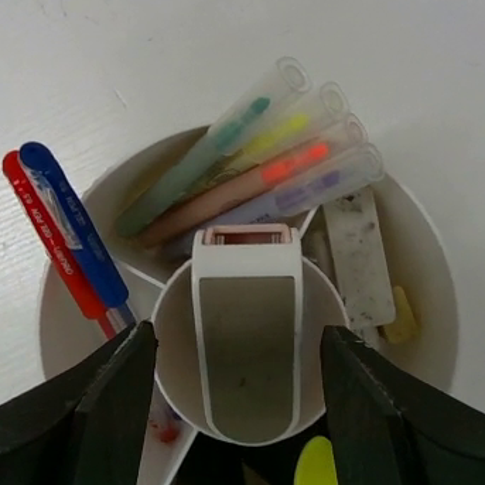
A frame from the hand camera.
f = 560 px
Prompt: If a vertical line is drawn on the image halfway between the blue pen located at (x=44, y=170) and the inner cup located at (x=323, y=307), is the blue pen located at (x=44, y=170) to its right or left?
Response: left

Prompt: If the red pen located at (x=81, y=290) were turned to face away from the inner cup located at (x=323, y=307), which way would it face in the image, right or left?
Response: left

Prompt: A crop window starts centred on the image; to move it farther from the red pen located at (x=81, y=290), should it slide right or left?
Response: right

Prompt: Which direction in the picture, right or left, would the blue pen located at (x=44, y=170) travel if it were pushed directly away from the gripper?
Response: left

